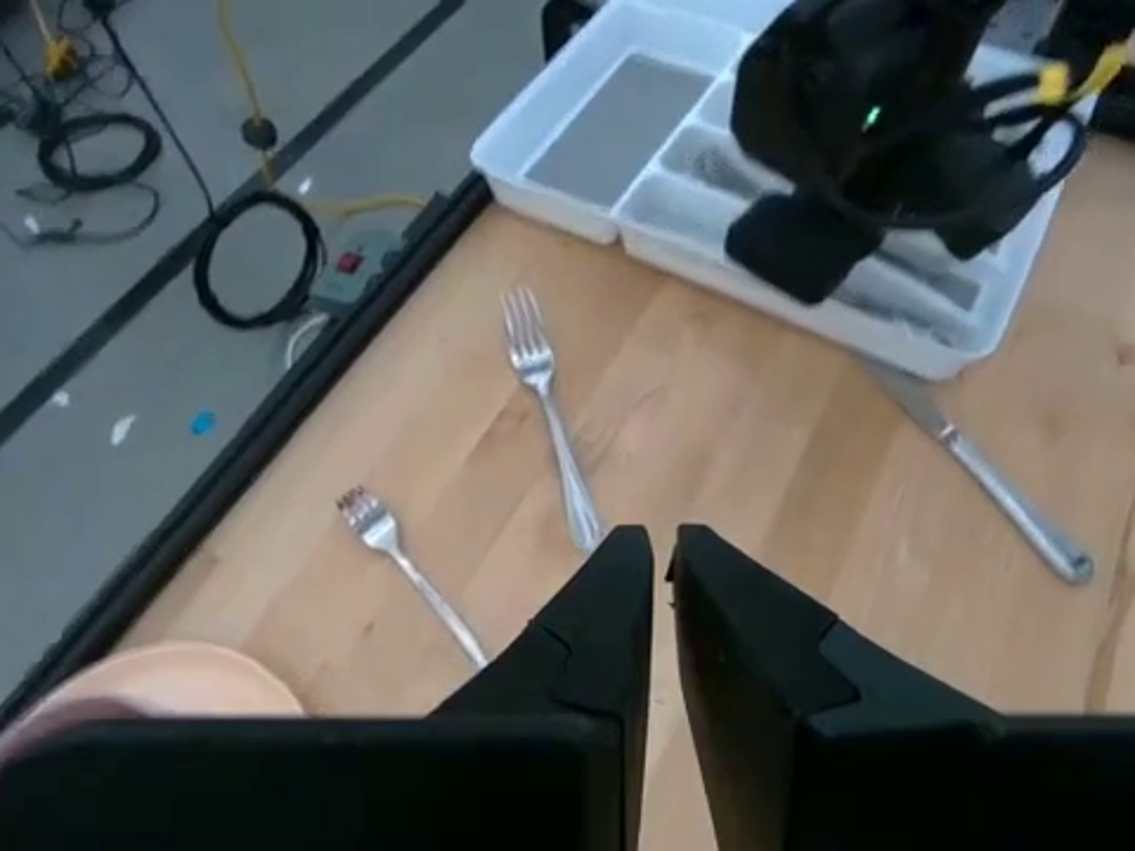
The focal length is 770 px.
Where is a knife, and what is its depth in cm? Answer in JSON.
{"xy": [1072, 563], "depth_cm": 43.9}
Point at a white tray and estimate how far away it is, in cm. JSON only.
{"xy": [608, 154], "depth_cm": 62.1}
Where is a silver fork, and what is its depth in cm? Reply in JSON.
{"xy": [362, 509], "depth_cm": 47.6}
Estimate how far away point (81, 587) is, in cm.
139.8
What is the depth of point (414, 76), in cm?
210.5
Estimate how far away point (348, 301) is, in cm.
86.0
